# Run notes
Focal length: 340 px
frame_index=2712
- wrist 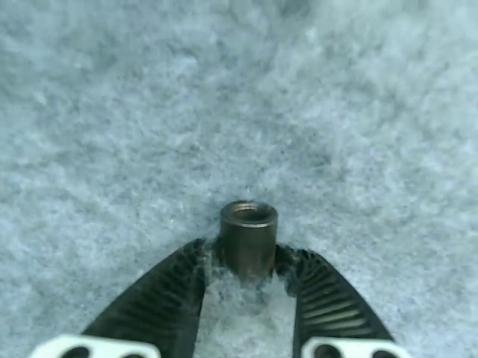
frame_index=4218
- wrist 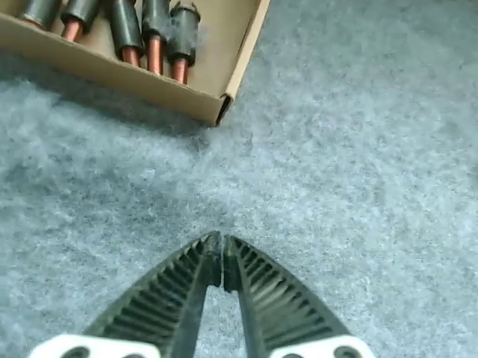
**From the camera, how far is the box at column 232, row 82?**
182 mm

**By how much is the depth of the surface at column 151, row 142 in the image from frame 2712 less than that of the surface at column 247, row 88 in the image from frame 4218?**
125 mm

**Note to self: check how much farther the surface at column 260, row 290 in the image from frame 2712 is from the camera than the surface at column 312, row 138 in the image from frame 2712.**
26 mm

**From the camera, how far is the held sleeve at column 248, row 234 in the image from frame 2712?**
100 mm

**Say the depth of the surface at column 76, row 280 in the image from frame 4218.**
170 mm

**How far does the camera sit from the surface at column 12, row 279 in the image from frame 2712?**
122 mm

